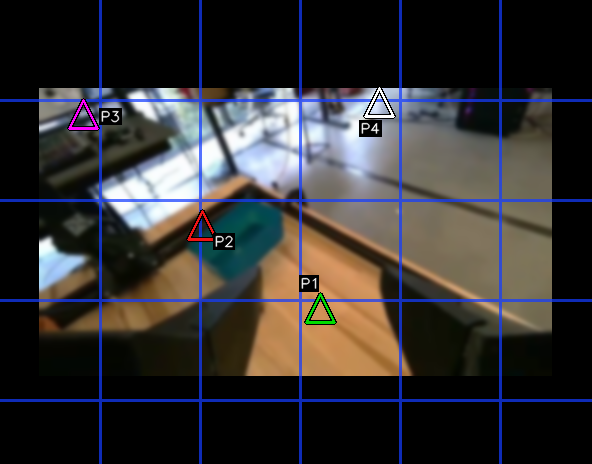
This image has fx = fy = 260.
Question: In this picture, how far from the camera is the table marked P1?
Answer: 1.5 feet

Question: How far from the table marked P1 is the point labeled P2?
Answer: 1.3 feet

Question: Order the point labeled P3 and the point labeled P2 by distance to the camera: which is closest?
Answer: the point labeled P2

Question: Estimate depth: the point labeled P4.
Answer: 11.6 feet

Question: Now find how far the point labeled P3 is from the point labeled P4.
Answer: 11.3 feet

